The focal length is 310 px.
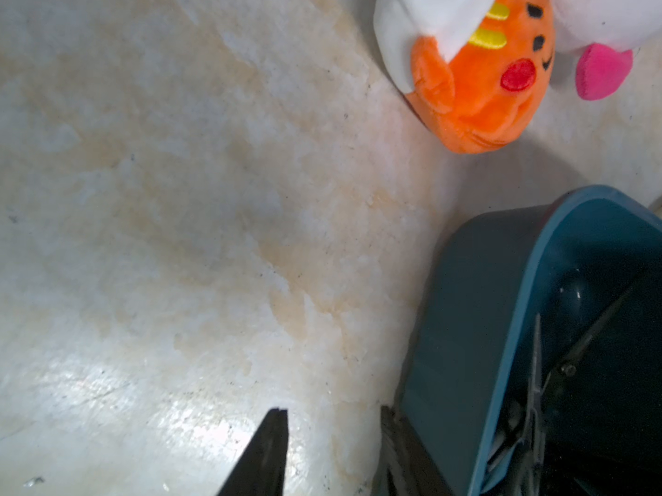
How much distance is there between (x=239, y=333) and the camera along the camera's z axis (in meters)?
0.144

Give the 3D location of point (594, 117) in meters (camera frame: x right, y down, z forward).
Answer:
(0.198, -0.092, 0.228)

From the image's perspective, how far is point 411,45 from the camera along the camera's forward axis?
0.118m

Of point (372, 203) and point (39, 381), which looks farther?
point (372, 203)

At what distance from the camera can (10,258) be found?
0.113 meters

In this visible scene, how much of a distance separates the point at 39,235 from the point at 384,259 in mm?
145

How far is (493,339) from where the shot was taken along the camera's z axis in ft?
0.409

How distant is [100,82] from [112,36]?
1.7cm

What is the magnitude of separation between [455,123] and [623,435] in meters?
0.217

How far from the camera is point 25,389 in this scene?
0.117m

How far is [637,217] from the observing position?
0.149m

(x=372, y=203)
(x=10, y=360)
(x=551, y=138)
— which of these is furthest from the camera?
(x=551, y=138)

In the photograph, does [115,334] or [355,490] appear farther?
[355,490]

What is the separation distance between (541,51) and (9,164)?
0.669ft

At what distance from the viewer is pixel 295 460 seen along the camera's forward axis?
6.26 inches

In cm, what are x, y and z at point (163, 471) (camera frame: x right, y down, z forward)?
(-7.2, 9.0, 13.7)

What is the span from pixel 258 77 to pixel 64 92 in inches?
2.78

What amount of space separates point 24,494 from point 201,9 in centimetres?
18.8

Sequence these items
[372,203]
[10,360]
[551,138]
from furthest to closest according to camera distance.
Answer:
[551,138], [372,203], [10,360]

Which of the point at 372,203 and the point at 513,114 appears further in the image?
the point at 372,203

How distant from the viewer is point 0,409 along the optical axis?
11.5cm

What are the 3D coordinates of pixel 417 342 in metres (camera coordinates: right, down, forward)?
(0.049, 0.049, 0.174)

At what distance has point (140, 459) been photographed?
0.437ft
